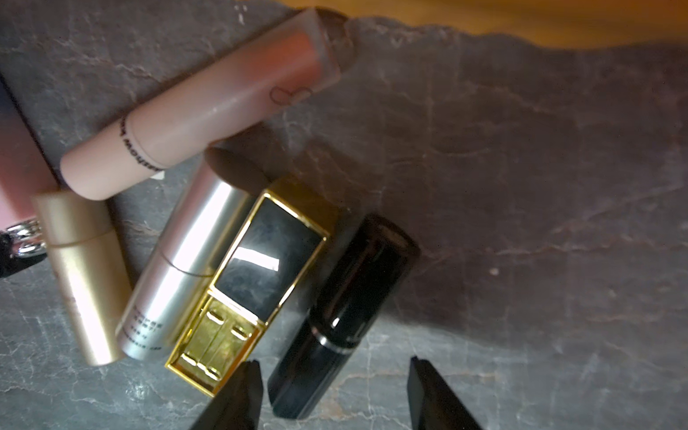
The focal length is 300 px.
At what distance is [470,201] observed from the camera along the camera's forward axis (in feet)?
0.327

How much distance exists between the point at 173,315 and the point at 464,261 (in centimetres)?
10.1

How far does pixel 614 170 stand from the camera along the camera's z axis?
9.3cm

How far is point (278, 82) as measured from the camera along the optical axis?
80 mm

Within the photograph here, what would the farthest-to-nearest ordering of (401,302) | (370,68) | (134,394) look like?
(134,394) > (401,302) > (370,68)

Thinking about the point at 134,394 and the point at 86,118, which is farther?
the point at 134,394

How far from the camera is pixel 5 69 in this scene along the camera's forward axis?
10.1cm

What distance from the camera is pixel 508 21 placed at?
8.3 centimetres

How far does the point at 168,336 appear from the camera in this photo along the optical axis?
10.3cm

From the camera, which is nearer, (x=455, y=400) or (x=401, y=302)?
(x=455, y=400)

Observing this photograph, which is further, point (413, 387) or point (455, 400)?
point (413, 387)

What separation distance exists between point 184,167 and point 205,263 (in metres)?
0.035

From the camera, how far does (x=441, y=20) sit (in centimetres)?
8.5

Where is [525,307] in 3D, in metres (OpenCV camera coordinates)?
(0.064, 0.030, 0.108)

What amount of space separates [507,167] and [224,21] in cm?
9.8

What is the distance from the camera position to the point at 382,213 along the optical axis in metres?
0.103

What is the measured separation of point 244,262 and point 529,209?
9.1 cm

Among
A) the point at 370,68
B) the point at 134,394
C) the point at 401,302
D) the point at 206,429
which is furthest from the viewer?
the point at 134,394

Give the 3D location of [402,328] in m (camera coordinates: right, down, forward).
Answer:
(0.022, 0.040, 0.116)

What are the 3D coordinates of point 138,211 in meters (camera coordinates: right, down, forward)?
(-0.080, -0.001, 0.112)

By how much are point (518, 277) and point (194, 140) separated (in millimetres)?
114

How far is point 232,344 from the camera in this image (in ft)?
0.325

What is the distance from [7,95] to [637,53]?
0.661 ft
